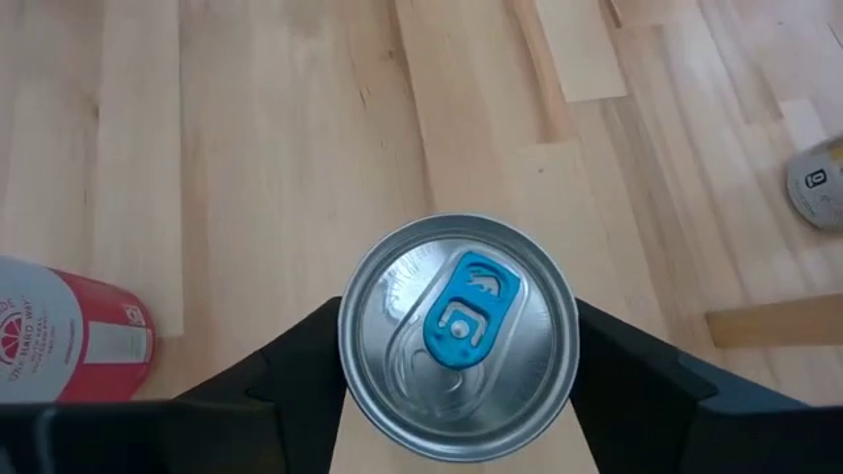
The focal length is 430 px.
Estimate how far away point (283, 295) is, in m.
0.221
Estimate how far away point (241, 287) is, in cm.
22.1
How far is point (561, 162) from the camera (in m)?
0.251
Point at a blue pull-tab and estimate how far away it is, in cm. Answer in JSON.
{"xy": [464, 320], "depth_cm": 9.1}
